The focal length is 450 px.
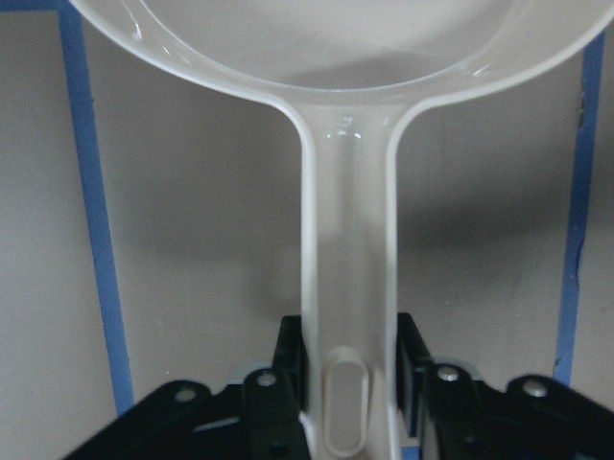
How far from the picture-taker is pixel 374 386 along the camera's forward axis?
0.478 feet

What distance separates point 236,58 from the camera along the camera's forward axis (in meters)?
0.19

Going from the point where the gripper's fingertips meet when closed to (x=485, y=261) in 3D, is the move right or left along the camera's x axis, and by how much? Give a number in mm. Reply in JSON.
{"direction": "right", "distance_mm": 76}

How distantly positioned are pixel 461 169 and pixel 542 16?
2.85 inches

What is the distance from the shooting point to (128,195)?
0.21 meters

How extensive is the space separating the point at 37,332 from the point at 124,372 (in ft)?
0.15

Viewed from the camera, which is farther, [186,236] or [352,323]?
[186,236]

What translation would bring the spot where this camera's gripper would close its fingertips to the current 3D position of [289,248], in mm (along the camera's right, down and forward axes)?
(-24, -29, 64)

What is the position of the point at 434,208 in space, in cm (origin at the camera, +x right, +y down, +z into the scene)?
(5.9, -1.0, 22.3)

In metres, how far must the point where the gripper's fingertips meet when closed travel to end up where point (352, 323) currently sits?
0.01

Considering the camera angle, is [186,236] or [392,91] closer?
[392,91]

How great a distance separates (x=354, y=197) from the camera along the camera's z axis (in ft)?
0.50

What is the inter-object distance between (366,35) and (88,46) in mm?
123

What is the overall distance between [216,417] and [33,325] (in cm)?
16.8

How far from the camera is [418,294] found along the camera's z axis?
0.762 feet

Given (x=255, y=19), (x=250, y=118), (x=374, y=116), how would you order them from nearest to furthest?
(x=374, y=116)
(x=255, y=19)
(x=250, y=118)

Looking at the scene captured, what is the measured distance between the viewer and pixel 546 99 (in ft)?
0.71

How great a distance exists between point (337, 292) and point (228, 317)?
0.10 metres

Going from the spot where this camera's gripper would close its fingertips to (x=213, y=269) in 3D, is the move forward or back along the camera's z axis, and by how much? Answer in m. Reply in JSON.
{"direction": "forward", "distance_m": 0.064}

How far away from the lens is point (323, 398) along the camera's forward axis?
14.3 cm

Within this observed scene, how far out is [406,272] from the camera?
229 mm

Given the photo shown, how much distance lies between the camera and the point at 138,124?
8.14 inches

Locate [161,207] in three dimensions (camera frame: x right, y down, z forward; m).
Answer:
(-0.074, -0.010, 0.215)

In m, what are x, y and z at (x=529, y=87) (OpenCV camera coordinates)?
(0.102, -0.068, 0.214)

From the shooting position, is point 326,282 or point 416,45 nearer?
point 326,282

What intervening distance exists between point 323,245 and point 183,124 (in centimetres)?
10.1

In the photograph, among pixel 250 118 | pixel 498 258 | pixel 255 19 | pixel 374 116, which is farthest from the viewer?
pixel 498 258
